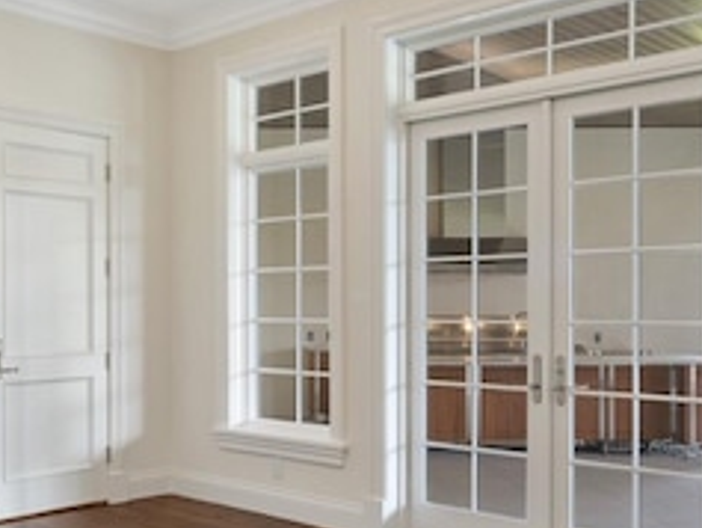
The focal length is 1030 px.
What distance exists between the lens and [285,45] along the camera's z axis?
5888mm

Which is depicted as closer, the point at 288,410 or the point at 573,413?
the point at 573,413

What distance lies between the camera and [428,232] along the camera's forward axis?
5425mm

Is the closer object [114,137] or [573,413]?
[573,413]

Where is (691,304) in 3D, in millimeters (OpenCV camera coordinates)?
(1427, 157, 4527)

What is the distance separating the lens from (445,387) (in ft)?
17.6

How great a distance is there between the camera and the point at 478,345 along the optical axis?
523 centimetres

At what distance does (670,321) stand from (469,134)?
1356 millimetres

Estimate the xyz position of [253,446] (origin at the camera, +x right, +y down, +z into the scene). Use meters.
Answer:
(-0.58, 1.04, 6.05)

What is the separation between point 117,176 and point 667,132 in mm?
3298

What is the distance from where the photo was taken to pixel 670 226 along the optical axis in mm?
4583

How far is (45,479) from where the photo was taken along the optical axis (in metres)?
5.90

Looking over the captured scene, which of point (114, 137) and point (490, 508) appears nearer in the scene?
point (490, 508)

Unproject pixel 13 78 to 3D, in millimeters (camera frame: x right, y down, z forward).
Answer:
(-1931, -1058, 5705)

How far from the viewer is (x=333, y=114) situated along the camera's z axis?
18.6ft

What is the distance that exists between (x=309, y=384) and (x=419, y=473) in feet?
2.91

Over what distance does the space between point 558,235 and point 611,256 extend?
264mm

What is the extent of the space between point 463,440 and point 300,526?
108 centimetres

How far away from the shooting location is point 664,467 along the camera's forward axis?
456 centimetres

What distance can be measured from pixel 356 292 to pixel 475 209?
791mm

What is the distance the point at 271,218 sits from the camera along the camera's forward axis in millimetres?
6220
